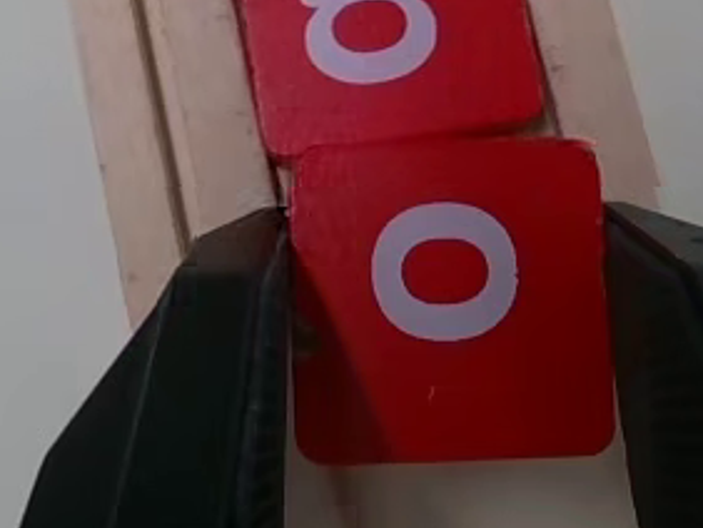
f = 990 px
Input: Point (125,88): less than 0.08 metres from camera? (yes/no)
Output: No
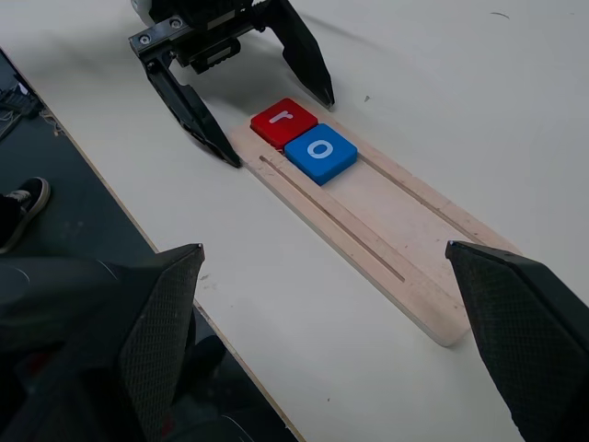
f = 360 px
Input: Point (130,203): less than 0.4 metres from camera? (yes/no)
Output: Yes
